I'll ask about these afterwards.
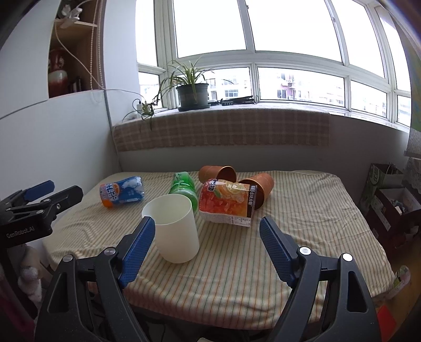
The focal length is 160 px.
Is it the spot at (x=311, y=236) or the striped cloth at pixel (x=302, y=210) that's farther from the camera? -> The striped cloth at pixel (x=302, y=210)
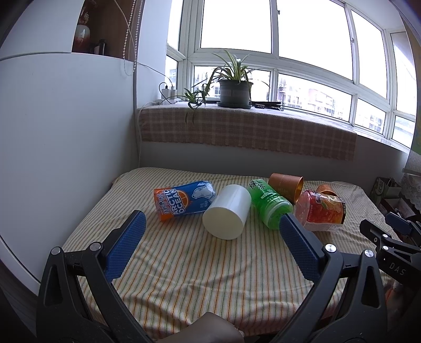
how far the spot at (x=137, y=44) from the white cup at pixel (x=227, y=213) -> 0.647 meters
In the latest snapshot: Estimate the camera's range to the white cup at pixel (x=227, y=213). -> 0.248 meters
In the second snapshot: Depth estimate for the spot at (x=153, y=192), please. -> 0.394 meters
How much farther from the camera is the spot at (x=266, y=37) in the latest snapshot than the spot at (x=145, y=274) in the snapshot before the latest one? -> 0.741 meters
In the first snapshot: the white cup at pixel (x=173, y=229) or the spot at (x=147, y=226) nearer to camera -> The spot at (x=147, y=226)
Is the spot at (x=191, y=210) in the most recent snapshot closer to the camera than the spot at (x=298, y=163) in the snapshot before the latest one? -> Yes
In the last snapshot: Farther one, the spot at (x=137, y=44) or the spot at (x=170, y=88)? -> The spot at (x=170, y=88)
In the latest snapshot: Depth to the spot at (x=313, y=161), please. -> 0.551 meters
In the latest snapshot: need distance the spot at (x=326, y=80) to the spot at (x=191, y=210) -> 1.492 meters
